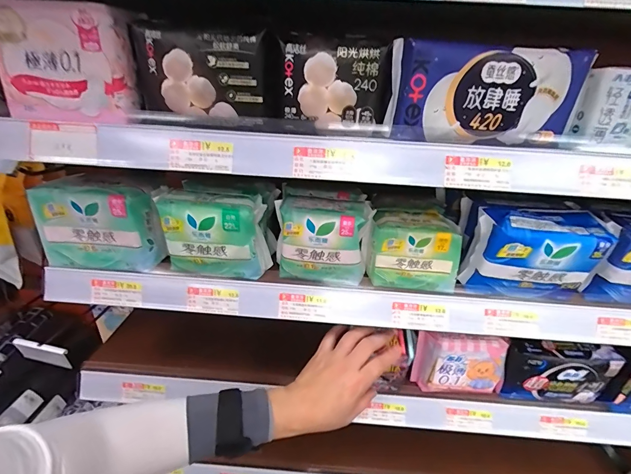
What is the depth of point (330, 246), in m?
0.386
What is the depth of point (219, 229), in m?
0.395
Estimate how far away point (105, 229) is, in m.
0.408
